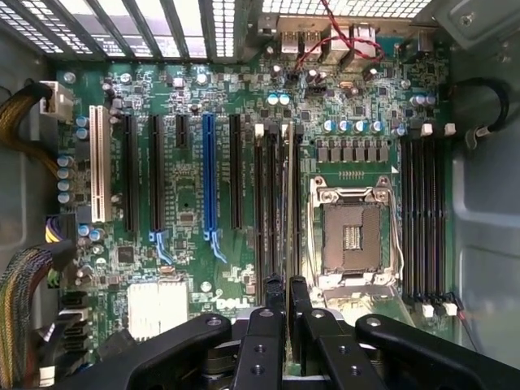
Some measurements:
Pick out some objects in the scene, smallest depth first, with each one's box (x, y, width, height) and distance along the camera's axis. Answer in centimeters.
multicolored cable bundle: [0, 247, 53, 141], 16.5 cm
red wire: [23, 264, 28, 124], 17.2 cm
multicolored cable bundle: [0, 83, 58, 95], 17.7 cm
multicolored cable bundle: [46, 217, 18, 71], 21.2 cm
black cable: [454, 77, 55, 55], 22.3 cm
black cable: [41, 314, 40, 53], 22.7 cm
red wire: [295, 0, 89, 69], 23.2 cm
black cable: [457, 310, 26, 43], 25.2 cm
green motherboard: [57, 37, 393, 313], 25.5 cm

